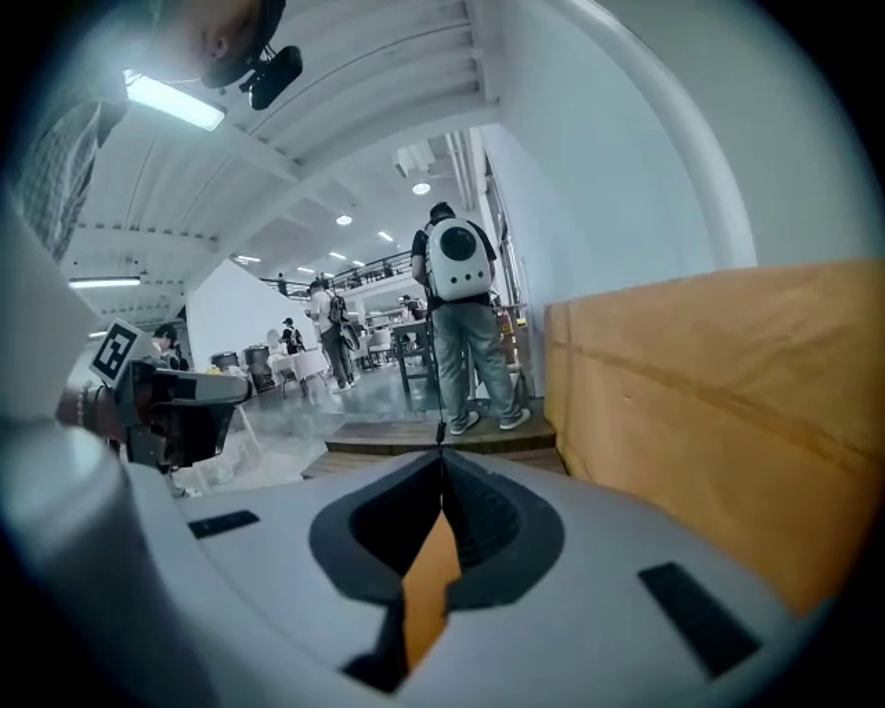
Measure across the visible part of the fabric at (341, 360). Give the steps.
True size ≈ 81.3 cm
Edge pixels: (329, 329), (349, 381)
Size in pixels = √((349 - 329)² + (381 - 329)²) = 56 px
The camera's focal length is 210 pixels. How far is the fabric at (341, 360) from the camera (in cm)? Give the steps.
Depth = focal length × true size / size in pixels = 210 × 81.3 / 56 = 304.9 cm
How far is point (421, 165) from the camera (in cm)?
427.5
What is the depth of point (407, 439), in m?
1.451
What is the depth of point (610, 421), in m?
0.624
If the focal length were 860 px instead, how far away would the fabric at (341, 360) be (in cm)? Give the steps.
Depth = focal length × true size / size in pixels = 860 × 81.3 / 56 = 1248.5 cm
